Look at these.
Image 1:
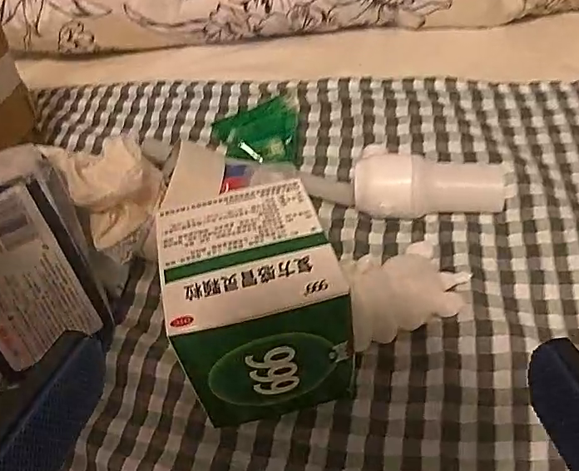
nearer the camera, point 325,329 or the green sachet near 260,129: point 325,329
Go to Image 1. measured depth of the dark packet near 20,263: 26.1 cm
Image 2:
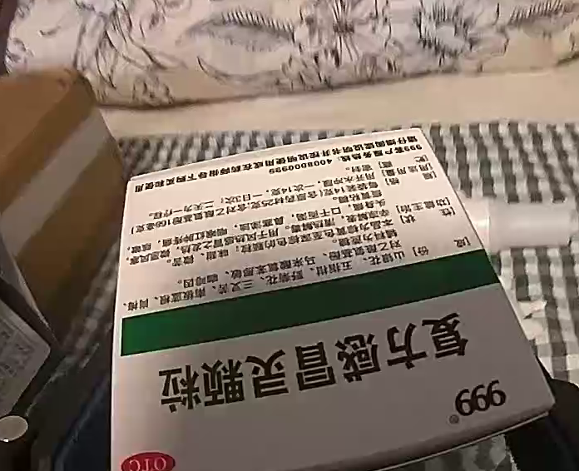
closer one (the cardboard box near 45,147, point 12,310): point 12,310
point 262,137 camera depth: 52.4 cm
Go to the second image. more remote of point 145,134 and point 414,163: point 145,134
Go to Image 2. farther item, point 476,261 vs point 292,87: point 292,87
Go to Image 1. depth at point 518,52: 45.2 cm
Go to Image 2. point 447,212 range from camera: 10.3 cm
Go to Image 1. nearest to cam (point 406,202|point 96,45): point 406,202
